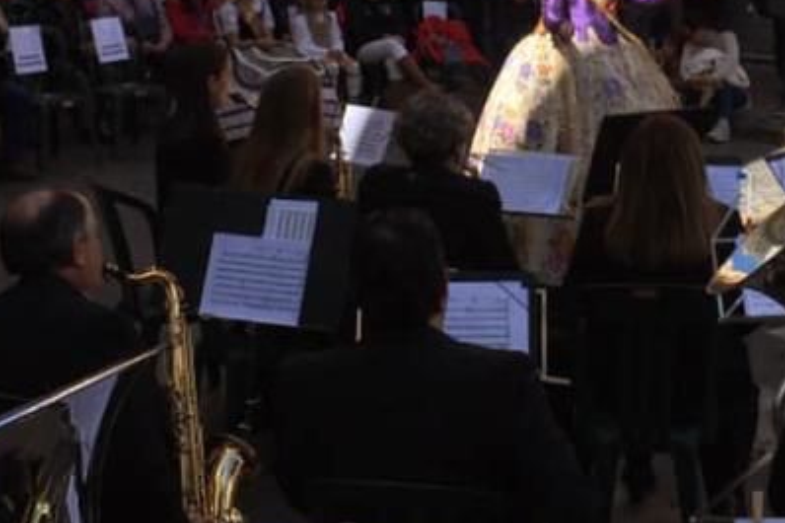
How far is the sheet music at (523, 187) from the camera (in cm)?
559.0
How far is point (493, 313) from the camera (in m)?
4.215
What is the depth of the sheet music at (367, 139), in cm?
636.3
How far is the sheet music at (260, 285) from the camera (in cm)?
468.8
